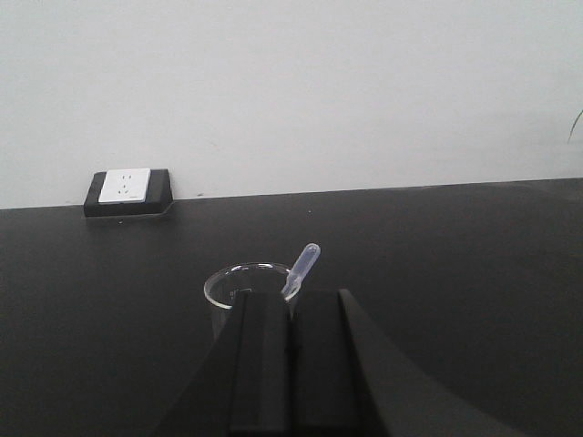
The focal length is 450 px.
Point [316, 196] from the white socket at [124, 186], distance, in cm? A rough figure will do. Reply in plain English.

The straight-line distance between point [316, 196] and the white socket at [124, 186] is 37 centimetres.

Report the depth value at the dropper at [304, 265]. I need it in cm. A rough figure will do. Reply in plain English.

The dropper at [304, 265] has a depth from the camera of 33 centimetres.

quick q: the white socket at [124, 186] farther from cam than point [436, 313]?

yes

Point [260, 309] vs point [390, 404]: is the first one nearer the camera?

no

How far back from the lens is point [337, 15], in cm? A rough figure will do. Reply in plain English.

The range from the camera to point [337, 15] is 83 centimetres.

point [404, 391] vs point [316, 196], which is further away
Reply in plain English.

Of point [404, 391] and point [316, 196], the more remote from the camera is point [316, 196].

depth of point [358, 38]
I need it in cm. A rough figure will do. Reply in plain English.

In camera coordinates, point [358, 38] has a depth of 84 centimetres.

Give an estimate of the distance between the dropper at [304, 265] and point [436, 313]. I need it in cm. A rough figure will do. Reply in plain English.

As the crow flies, the dropper at [304, 265] to point [436, 313] is 20 centimetres.

